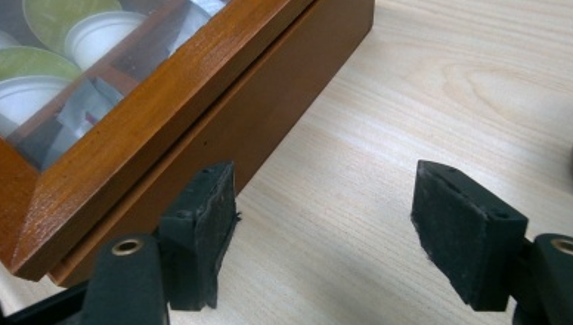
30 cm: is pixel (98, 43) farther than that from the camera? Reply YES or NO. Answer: NO
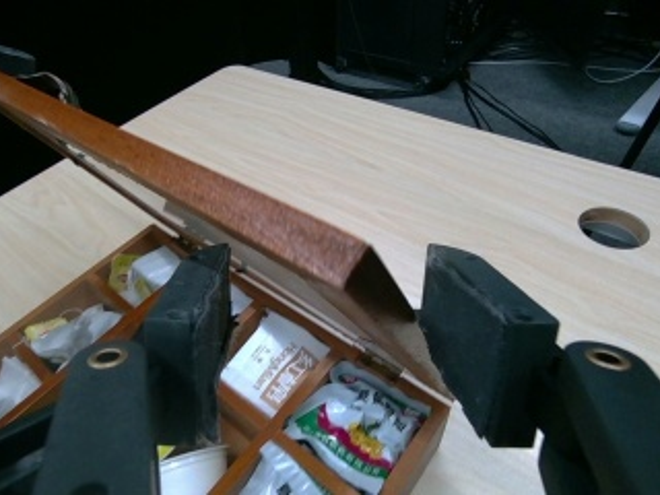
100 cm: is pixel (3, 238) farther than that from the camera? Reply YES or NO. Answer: NO
